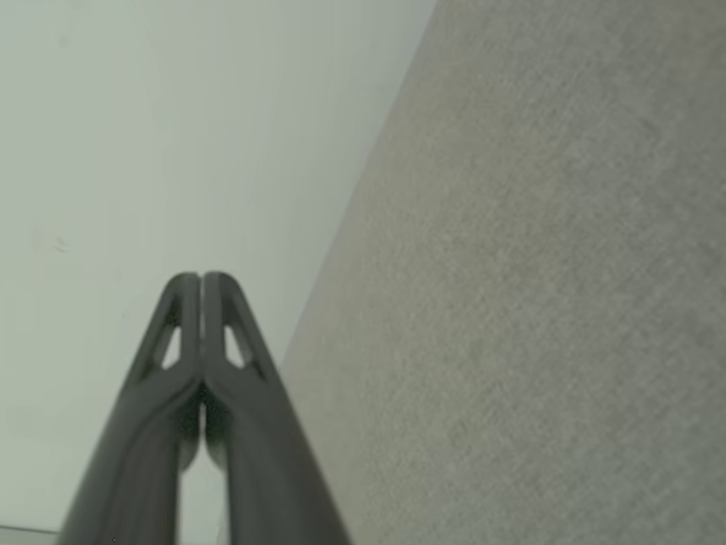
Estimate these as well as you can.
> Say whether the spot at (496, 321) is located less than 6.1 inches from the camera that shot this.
No.
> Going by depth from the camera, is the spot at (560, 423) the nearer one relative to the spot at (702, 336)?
No.
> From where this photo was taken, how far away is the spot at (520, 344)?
9 inches.
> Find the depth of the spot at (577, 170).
9 inches.
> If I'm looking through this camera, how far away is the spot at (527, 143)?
10 inches.
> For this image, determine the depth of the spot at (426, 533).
11 inches.
